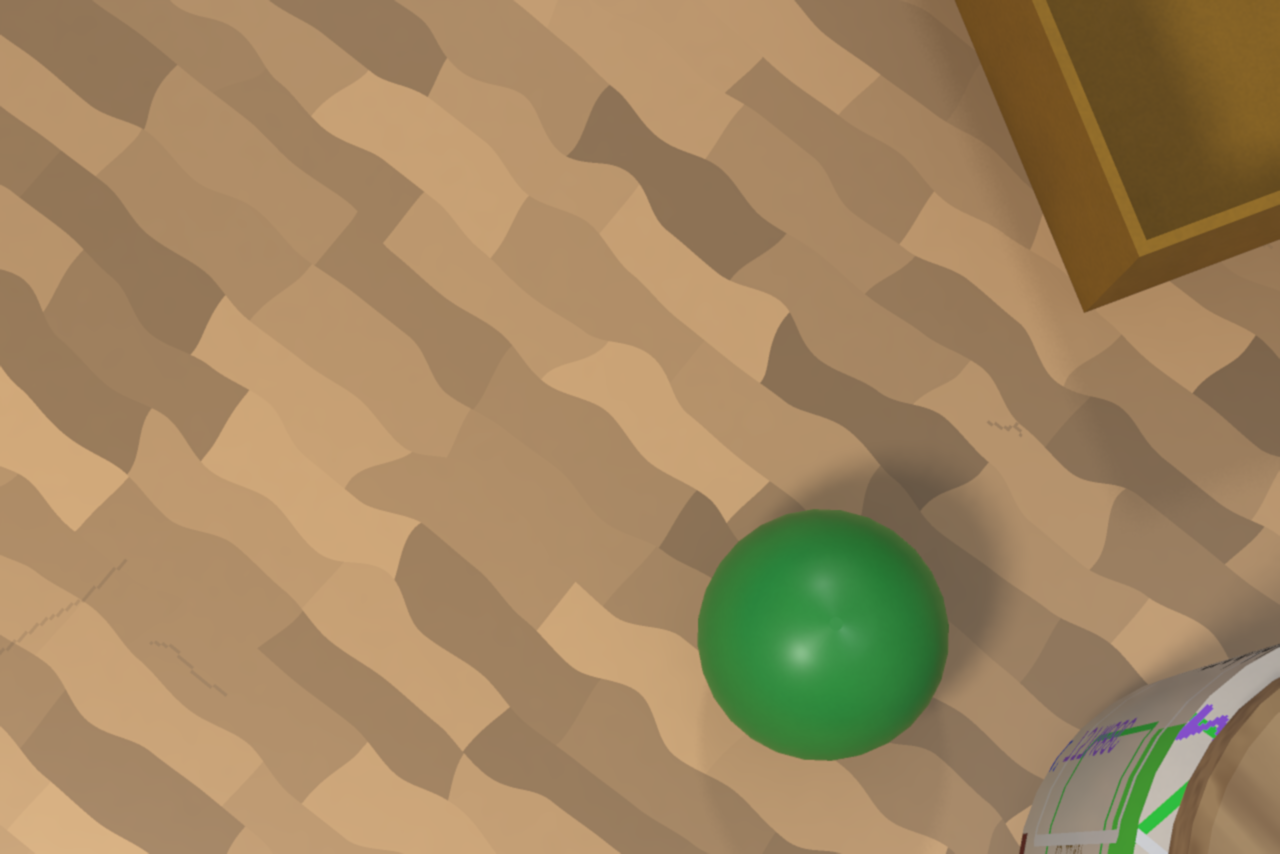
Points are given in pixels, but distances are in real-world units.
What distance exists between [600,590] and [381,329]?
57 millimetres

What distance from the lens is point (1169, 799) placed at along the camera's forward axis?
0.36m

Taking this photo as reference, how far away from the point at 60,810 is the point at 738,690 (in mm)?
114

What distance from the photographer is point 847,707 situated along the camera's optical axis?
422 millimetres

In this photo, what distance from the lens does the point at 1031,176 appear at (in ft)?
1.54

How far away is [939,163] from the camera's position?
47.2 centimetres

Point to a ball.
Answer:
[823,635]

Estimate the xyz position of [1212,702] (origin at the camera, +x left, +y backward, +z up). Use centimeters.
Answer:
(-7.5, -36.5, -3.6)

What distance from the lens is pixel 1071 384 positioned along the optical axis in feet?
1.53

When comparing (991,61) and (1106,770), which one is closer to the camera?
(1106,770)

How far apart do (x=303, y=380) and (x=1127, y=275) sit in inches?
5.39

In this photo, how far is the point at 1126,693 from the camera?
0.46 meters

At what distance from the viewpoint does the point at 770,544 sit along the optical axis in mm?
429

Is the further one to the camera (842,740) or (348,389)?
(348,389)

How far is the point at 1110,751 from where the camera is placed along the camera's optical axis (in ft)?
1.33

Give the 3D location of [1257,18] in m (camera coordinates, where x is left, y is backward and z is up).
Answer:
(-0.106, -0.475, 0.070)

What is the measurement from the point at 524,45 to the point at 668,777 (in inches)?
4.99
